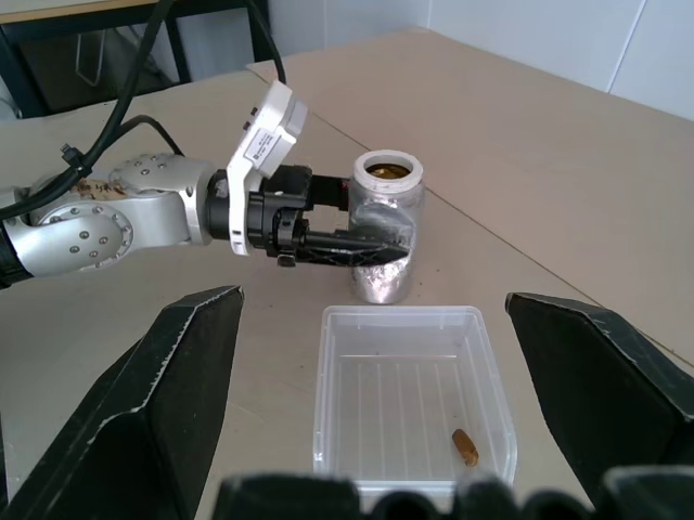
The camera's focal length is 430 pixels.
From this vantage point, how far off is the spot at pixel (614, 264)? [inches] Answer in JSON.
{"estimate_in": 14.4}
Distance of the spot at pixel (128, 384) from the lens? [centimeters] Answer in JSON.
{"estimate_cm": 6.1}
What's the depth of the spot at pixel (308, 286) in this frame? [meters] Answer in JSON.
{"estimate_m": 0.342}
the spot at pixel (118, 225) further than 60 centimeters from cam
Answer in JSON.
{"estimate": false}
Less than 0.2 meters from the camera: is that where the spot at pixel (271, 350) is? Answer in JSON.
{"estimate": false}
